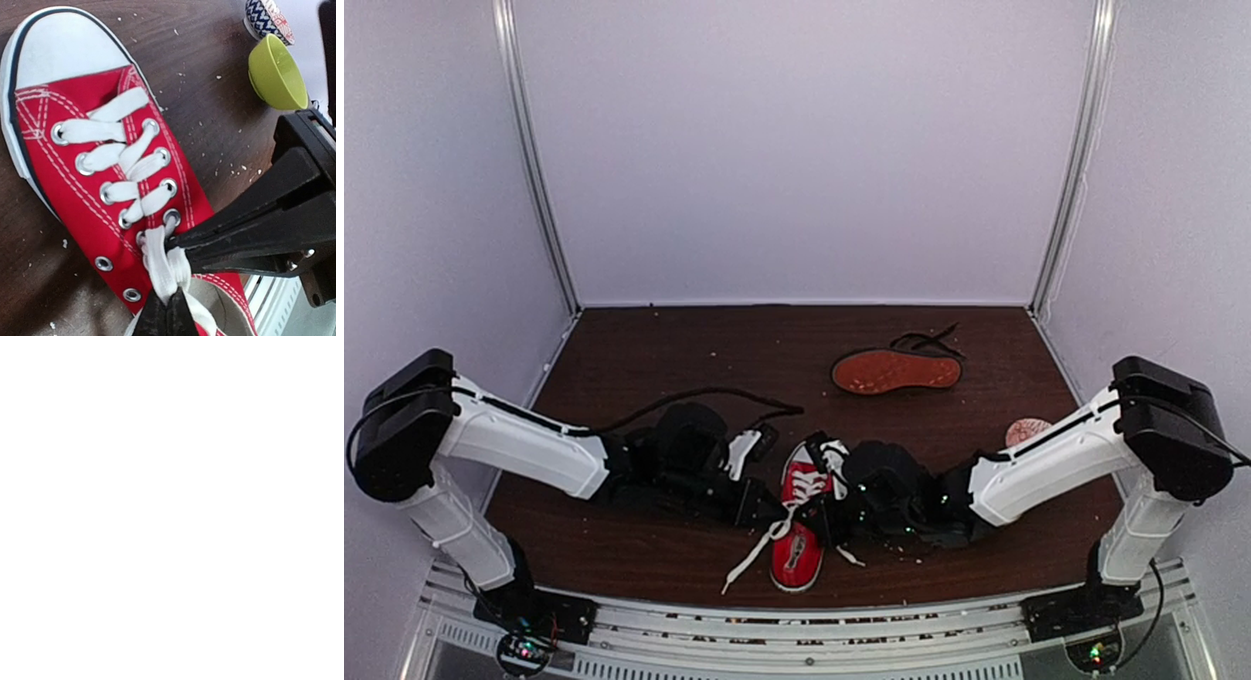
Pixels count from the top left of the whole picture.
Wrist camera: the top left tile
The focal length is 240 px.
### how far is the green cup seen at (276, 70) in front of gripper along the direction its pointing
Roughly 20.0cm ahead of the tips.

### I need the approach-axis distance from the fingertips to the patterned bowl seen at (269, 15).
Approx. 28.2cm.

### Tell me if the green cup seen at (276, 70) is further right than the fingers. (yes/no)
Yes

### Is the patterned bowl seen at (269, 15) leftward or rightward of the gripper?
Hmm, right.

